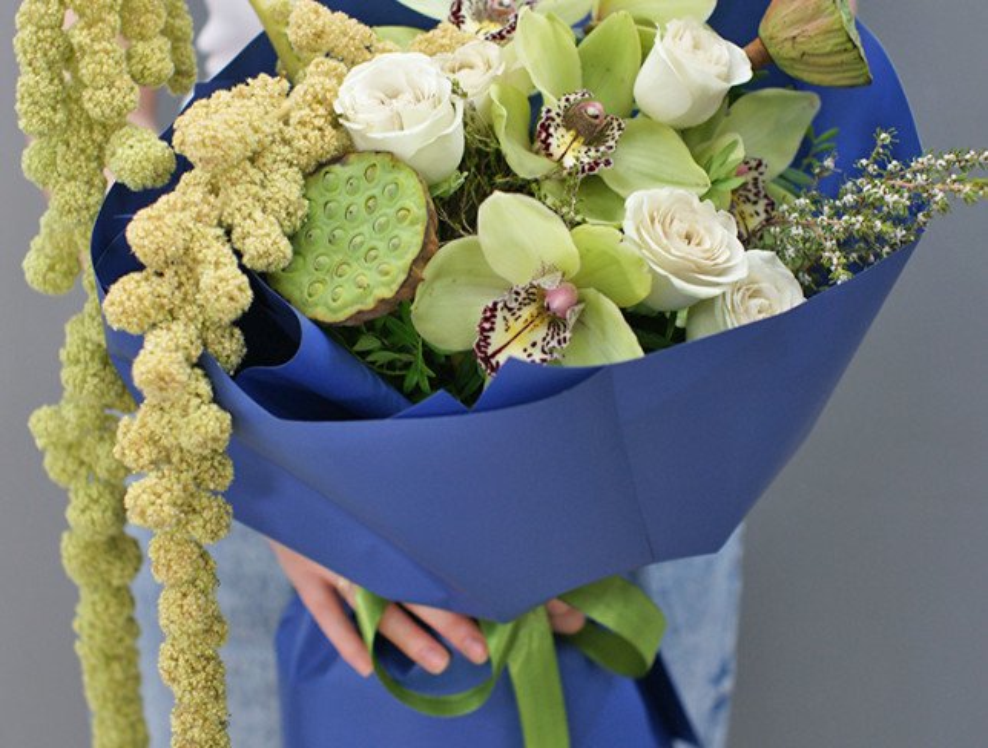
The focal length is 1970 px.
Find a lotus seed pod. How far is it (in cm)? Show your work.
Pixel: (359, 239)
Edges: (316, 319), (402, 163)
Span in the image = √((402 − 316)² + (319 − 163)²) = 178 px
Real span ≈ 8.3 cm
Depth = focal length × real span ÷ span in the image = 1970 × 8.3 ÷ 178 = 91.9 cm
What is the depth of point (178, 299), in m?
0.882
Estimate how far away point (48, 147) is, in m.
0.945
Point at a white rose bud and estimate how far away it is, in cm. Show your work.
Pixel: (404, 112)
Edges: (353, 69), (461, 160)
Span in the image = √((461 − 353)² + (160 − 69)²) = 141 px
Real span ≈ 6.5 cm
Depth = focal length × real span ÷ span in the image = 1970 × 6.5 ÷ 141 = 90.8 cm
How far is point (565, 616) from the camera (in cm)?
107.9
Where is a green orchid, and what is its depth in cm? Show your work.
Pixel: (531, 290)
Edges: (421, 287), (648, 293)
Span in the image = √((648 − 421)² + (293 − 287)²) = 227 px
Real span ≈ 10.4 cm
Depth = focal length × real span ÷ span in the image = 1970 × 10.4 ÷ 227 = 90.3 cm
